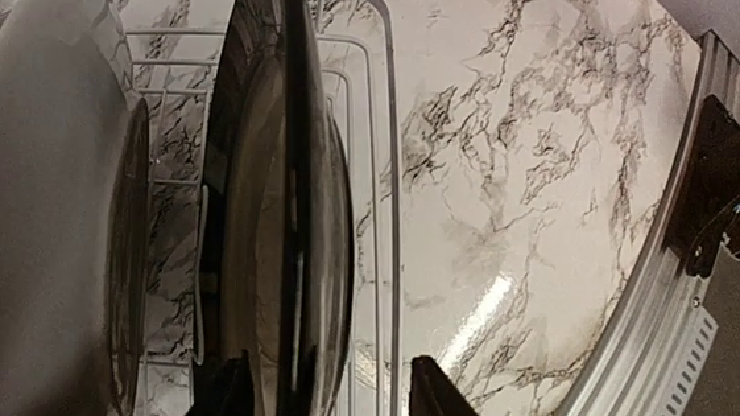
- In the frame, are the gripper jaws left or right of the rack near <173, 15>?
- Right.
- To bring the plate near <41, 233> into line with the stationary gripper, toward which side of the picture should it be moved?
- Right.
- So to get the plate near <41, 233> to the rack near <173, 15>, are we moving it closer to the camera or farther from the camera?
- Farther.
